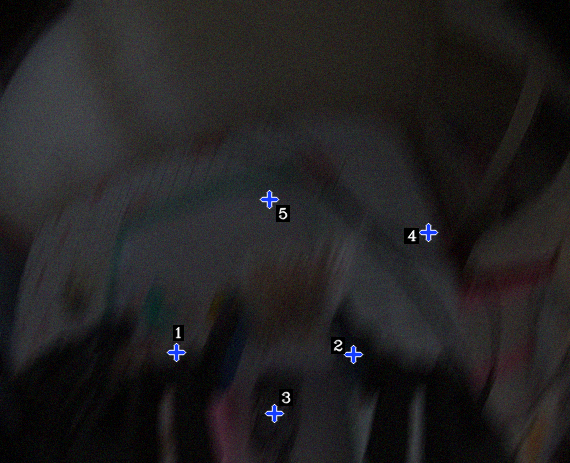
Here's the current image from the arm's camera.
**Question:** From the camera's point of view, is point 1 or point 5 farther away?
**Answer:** point 5

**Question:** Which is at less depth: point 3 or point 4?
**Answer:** point 3

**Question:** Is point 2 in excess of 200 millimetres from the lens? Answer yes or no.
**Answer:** no

